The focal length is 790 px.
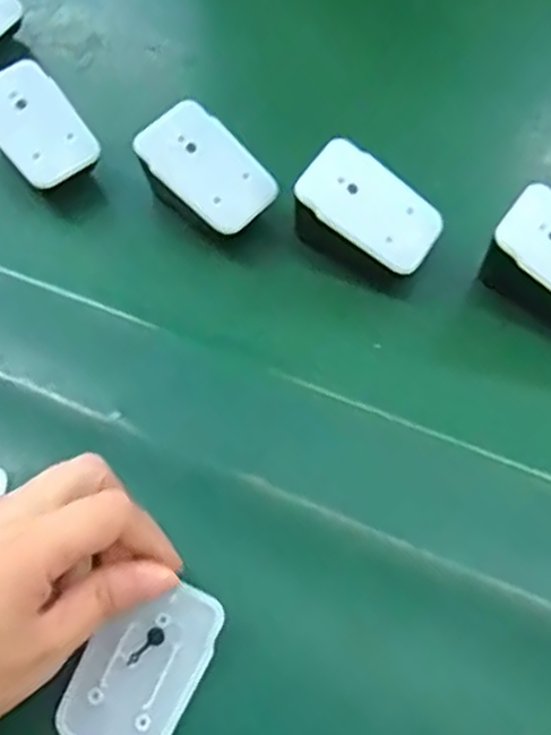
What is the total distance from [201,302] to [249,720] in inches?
7.64

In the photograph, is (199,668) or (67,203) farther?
(67,203)

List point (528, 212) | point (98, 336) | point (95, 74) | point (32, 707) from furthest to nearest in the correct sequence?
point (95, 74) > point (98, 336) > point (528, 212) > point (32, 707)

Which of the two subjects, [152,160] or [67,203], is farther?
[67,203]

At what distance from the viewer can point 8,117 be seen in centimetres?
39.3

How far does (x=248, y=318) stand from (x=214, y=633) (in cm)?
15.3

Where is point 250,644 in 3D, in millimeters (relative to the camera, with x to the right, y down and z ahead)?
(-10, 111, 320)

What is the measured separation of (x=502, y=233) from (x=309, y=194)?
0.292 feet

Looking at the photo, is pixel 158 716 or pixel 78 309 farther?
pixel 78 309

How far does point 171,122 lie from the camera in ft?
1.256

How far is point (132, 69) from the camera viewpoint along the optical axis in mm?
467

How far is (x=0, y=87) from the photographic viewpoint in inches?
15.53

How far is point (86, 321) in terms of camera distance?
0.400 meters

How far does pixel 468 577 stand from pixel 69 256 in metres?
0.256

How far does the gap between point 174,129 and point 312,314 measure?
113mm

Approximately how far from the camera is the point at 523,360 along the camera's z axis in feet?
1.256

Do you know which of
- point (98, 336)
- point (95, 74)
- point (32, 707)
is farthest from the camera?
point (95, 74)

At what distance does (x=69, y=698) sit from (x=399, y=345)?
210 millimetres

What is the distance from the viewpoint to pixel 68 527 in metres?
0.281

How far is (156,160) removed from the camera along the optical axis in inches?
14.97

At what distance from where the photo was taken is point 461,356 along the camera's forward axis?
381 millimetres

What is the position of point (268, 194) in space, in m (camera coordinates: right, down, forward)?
(-0.003, -0.087, 0.393)

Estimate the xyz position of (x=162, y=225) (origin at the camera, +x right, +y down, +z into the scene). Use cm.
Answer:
(-6.0, -7.5, 41.5)
